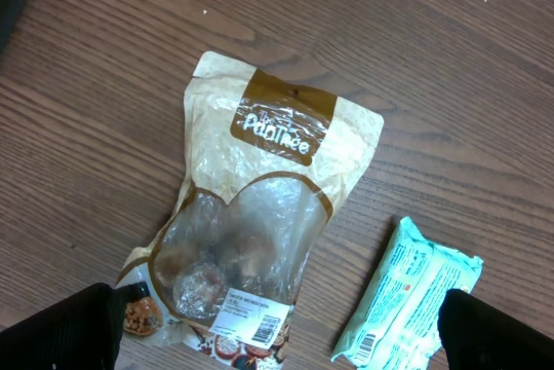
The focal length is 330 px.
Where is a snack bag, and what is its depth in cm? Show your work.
Pixel: (282, 139)
Edge pixels: (198, 349), (292, 85)
Span in the image = sqrt((292 - 198)**2 + (349 - 85)**2) = 280 px
Physical span ~ 20.8 cm
Distance = focal length * physical span / span in the image = 330 * 20.8 / 280 = 24.5 cm
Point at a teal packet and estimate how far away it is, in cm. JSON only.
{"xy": [390, 340], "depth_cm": 26.3}
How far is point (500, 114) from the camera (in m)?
0.29
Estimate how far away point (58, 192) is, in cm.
25.9
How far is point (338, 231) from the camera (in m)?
0.28
